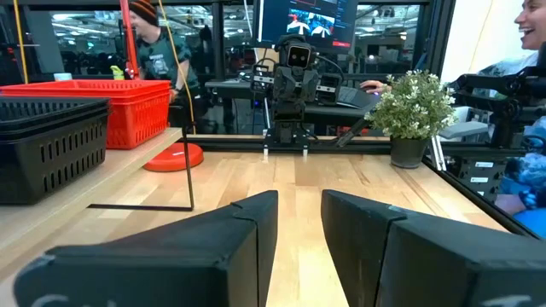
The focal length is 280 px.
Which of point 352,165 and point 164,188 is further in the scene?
point 352,165

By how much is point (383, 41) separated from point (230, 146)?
2.142m

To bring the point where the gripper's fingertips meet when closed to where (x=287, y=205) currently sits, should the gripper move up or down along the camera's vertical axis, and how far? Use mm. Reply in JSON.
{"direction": "down", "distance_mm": 64}

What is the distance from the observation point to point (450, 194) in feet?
1.747

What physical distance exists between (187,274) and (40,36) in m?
3.383

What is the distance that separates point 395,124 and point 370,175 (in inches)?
5.76

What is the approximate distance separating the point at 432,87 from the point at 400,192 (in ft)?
0.886

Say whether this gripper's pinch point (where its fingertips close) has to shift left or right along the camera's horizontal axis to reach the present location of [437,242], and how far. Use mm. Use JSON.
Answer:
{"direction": "right", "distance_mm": 19}

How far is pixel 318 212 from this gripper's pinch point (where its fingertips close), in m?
0.351

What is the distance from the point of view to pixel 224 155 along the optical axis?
70.0 cm

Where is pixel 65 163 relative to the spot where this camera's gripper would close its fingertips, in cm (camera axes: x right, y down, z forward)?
(-18.2, -1.3, 11.4)

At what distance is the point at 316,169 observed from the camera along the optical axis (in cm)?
62.2

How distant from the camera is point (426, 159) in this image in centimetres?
71.6

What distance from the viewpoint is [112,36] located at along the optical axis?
8.613 feet

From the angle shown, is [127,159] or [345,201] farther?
[127,159]

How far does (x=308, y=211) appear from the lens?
44.9cm

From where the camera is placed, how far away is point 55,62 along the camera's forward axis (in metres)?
2.525

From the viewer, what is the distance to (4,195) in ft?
0.649

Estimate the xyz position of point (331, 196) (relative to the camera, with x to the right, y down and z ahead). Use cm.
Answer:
(2.0, 1.4, 9.7)

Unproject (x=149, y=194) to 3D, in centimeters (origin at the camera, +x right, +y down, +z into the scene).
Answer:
(-22.9, 7.0, 50.2)

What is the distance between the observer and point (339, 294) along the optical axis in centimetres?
29.5

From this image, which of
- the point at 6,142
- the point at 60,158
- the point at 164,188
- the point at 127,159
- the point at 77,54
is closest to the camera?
the point at 6,142

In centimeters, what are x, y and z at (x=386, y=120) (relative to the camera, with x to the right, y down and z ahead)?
(26.8, -8.7, 66.6)

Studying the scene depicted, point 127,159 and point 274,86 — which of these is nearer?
point 127,159

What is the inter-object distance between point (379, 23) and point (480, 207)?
2.247m

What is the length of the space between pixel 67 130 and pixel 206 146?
0.534 meters

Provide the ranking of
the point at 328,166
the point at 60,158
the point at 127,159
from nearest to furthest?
the point at 60,158 < the point at 127,159 < the point at 328,166
